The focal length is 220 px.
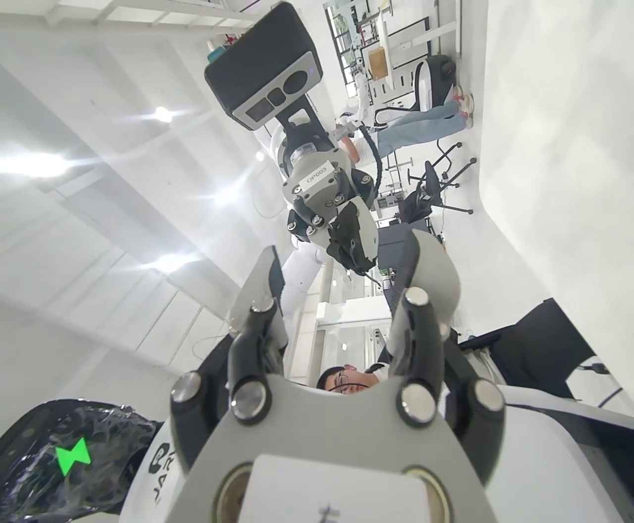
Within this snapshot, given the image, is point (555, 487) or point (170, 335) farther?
point (170, 335)

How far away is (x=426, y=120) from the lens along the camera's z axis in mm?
2169

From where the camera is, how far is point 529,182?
0.284 m

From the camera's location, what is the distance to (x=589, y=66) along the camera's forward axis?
17.7cm

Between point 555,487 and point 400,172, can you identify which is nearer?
point 555,487

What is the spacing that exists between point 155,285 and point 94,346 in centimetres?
115.2

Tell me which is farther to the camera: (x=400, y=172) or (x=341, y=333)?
(x=341, y=333)

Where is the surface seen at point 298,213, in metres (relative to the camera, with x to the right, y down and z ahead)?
(-0.037, -0.031, 0.220)

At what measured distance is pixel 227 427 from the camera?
5.4cm

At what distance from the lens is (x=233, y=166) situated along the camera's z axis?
4907 millimetres

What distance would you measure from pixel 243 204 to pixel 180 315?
255.9 centimetres

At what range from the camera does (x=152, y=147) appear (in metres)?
3.928

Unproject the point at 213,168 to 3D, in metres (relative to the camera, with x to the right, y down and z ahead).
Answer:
(-2.589, -1.608, 4.624)

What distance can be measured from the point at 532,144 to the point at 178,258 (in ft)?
16.898

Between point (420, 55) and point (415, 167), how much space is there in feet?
5.353

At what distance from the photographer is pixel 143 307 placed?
12.648ft

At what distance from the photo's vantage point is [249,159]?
5187 millimetres

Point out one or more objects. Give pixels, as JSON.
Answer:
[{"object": "tie", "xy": [370, 278]}]
